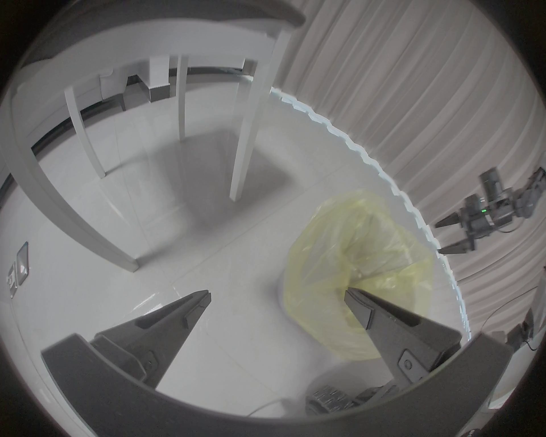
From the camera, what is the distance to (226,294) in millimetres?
307

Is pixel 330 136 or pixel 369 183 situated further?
pixel 330 136

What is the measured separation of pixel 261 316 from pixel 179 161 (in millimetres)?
543

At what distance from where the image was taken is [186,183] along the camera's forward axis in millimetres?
413

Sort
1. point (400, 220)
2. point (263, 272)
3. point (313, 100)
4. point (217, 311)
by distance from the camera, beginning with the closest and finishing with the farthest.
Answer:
point (217, 311), point (263, 272), point (400, 220), point (313, 100)

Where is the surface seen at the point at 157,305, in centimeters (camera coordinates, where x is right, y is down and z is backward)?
(-25.5, 18.9, -23.9)

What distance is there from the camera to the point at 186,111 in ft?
2.034

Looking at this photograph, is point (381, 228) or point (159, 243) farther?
point (159, 243)

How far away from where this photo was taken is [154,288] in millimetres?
253

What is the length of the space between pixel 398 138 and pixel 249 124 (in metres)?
1.249

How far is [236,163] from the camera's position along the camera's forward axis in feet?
1.080

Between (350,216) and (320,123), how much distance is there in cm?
128.8

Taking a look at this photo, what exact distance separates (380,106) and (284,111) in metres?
0.764

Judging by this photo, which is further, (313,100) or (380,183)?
(313,100)

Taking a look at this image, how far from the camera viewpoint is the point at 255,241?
398 millimetres

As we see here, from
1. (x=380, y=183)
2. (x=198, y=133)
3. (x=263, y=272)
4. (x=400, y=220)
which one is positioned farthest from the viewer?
(x=380, y=183)

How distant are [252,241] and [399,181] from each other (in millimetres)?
1306

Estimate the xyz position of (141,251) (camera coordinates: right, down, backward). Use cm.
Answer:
(-32.2, 8.0, -27.8)

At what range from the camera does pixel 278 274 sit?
372 millimetres

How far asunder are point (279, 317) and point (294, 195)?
0.400m

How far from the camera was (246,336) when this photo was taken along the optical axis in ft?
0.889

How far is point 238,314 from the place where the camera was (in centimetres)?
29.2

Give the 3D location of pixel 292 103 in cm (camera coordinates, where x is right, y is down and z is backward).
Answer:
(19.1, -116.9, -124.3)
